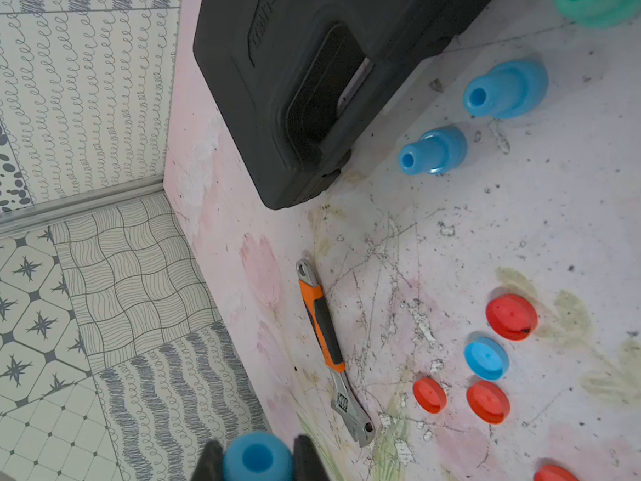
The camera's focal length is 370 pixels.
**How far is the orange-handled wrench @ (330, 346) from where the picture was taken?
A. 255 millimetres B. 409 millimetres**
B.

**Of the surface at (630, 54) and the loose blue cap @ (487, 357), which one is farther from the camera?
A. the surface at (630, 54) B. the loose blue cap @ (487, 357)**
B.

**Find the depth of the surface at (185, 383).
A. 198 millimetres B. 364 millimetres C. 671 millimetres**
C.

**Would you say the surface at (574, 127) lies more than 420 millimetres from where the camera is?
A. Yes B. No**
B.

**When you look at this picture and think about how far things are from the camera, which would you say is nearer, the surface at (388, 83) or the surface at (339, 196)?
A. the surface at (388, 83) B. the surface at (339, 196)**
A.

